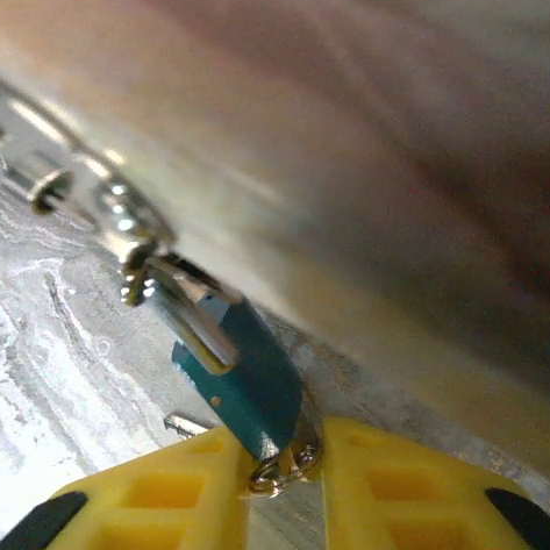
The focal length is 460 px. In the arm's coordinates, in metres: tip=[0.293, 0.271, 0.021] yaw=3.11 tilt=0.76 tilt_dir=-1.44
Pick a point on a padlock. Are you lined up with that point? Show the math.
Padlock: pixel (243, 381)
Spot straight below the gripper: (285, 443)
Offset right in the image ~ -0.003 m
Offset up in the image ~ 0.011 m
Image right, in the arm's axes = (cos(yaw), sin(yaw)) = (cos(3.11), sin(3.11)) = (-1.000, 0.032)
Image up, in the arm's axes = (-sin(yaw), cos(yaw)) = (-0.032, -1.000)
Move = offset right * image right + offset up * image up = -0.003 * (-1.000, 0.032) + 0.011 * (-0.032, -1.000) = (0.003, -0.011) m
Target = tip + move = (0.293, 0.271) + (0.003, -0.011) = (0.296, 0.260) m
Length of the move = sqrt(0.003**2 + (-0.011)**2) = 0.011 m
Lined up (within 0.02 m)? 0.011 < 0.02, so yes
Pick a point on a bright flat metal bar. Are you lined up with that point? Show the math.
Bright flat metal bar: pixel (192, 318)
Spot straight below the gripper: (285, 443)
Offset right in the image ~ -0.009 m
Offset up in the image ~ 0.020 m
Image right, in the arm's axes = (cos(yaw), sin(yaw)) = (cos(3.11), sin(3.11)) = (-1.000, 0.032)
Image up, in the arm's axes = (-sin(yaw), cos(yaw)) = (-0.032, -1.000)
Move = offset right * image right + offset up * image up = -0.009 * (-1.000, 0.032) + 0.020 * (-0.032, -1.000) = (0.008, -0.020) m
Target = tip + move = (0.293, 0.271) + (0.008, -0.020) = (0.301, 0.251) m
Length of the move = sqrt(0.008**2 + (-0.020)**2) = 0.022 m
Lined up (within 0.02 m)? 0.022 >= 0.02, so no
